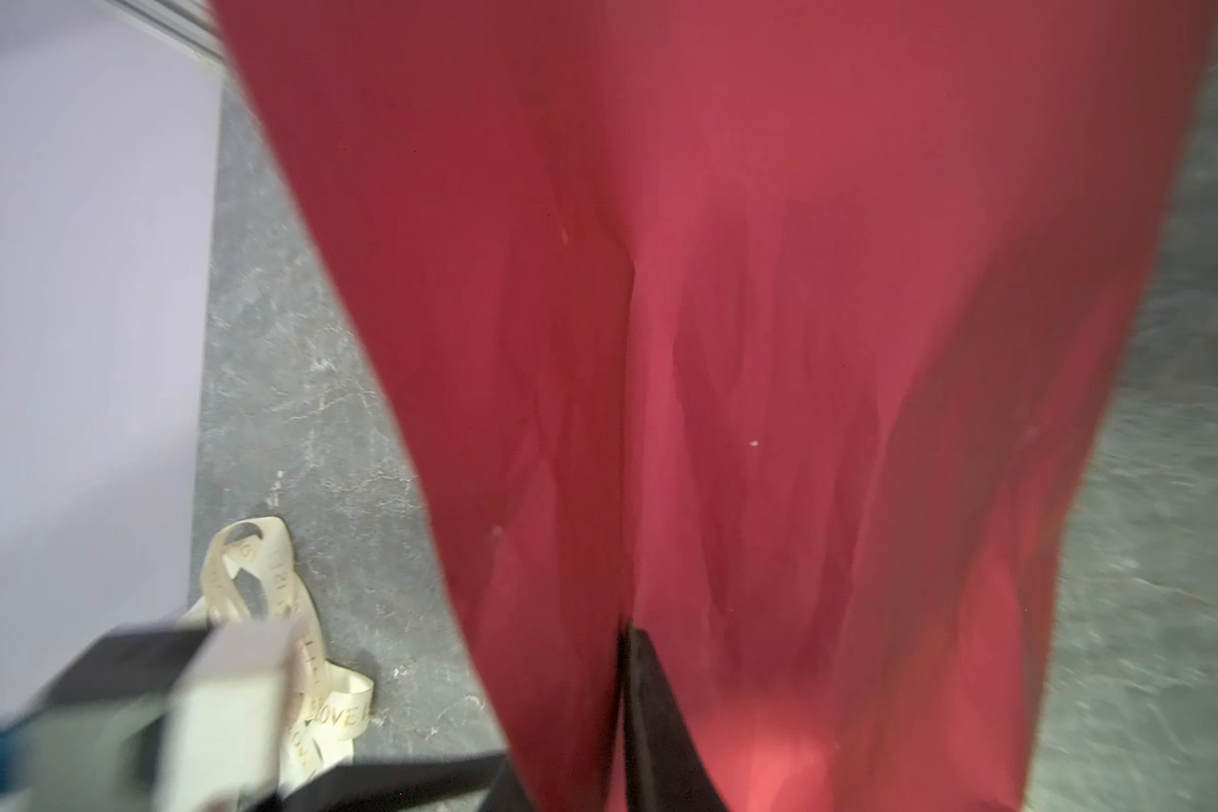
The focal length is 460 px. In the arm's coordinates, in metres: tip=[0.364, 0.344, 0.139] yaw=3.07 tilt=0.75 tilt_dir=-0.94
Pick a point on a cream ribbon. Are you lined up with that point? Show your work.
Cream ribbon: at (337, 691)
Going straight down, the gripper lands at: (739, 536)
Offset right in the image: about -0.280 m
Offset up in the image: about -0.128 m
Image right, in the arm's axes = (cos(yaw), sin(yaw)) = (cos(3.07), sin(3.07)) = (-0.997, 0.072)
Image up, in the arm's axes = (-sin(yaw), cos(yaw)) = (-0.072, -0.997)
Move = offset right * image right + offset up * image up = -0.280 * (-0.997, 0.072) + (-0.128) * (-0.072, -0.997) = (0.288, 0.107) m
New position = tip + move = (0.364, 0.344) + (0.288, 0.107) = (0.652, 0.451) m
Length of the move = sqrt(0.288^2 + 0.107^2) = 0.307 m
Lined up (within 0.02 m)? 0.307 >= 0.02, so no
